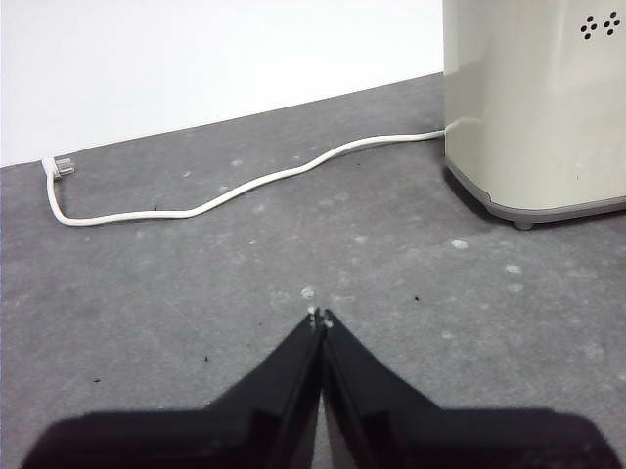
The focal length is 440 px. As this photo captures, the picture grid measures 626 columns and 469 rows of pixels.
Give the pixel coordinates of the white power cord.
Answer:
[255,182]

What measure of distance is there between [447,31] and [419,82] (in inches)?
15.39

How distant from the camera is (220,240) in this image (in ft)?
1.362

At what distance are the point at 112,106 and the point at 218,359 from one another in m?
0.554

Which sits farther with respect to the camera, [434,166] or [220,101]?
[220,101]

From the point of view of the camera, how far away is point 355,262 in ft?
1.155

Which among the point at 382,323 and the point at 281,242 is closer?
the point at 382,323

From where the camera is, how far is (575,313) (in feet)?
0.893

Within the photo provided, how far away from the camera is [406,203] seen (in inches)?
16.31

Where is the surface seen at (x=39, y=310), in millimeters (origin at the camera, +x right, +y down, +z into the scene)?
(-234, 63, 372)

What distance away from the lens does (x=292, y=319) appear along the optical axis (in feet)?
1.021

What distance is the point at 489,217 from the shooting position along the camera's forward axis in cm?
37.2

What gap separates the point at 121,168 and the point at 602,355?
0.596 metres

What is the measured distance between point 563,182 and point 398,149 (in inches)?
8.97

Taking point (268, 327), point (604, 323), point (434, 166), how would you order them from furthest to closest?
point (434, 166) → point (268, 327) → point (604, 323)

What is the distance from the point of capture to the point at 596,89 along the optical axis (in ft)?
0.913

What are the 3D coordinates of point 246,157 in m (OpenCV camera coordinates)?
(-0.096, -0.101, 0.581)

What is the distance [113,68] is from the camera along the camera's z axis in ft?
2.190
